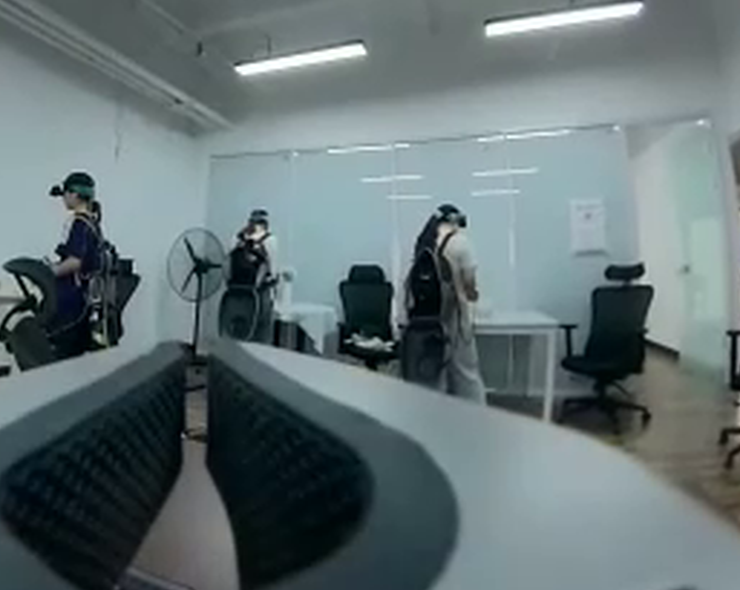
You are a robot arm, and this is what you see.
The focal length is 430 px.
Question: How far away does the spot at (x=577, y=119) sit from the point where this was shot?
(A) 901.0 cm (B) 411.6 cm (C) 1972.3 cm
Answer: (B)

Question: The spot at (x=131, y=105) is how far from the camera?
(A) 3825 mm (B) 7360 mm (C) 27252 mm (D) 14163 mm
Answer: (A)

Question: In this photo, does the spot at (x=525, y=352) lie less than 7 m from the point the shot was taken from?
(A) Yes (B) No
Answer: (A)

